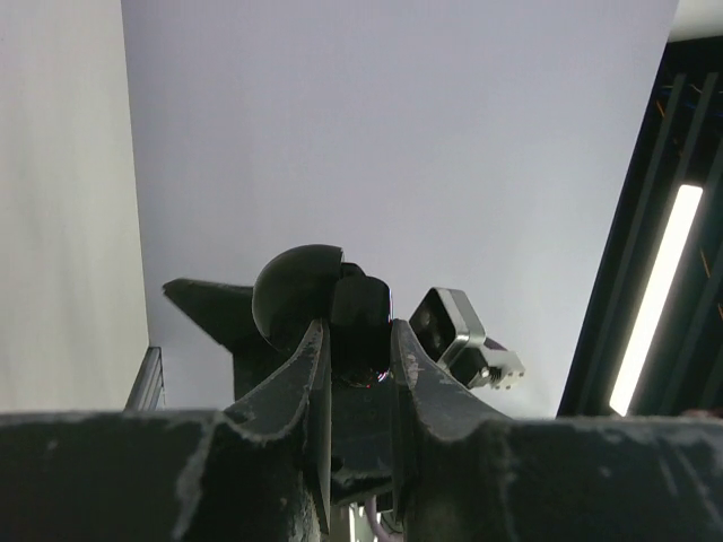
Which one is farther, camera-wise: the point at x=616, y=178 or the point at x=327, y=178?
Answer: point at x=616, y=178
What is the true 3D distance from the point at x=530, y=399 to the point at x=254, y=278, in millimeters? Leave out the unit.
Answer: 705
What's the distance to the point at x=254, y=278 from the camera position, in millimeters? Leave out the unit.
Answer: 767
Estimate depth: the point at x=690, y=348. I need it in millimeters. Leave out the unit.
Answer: 1990
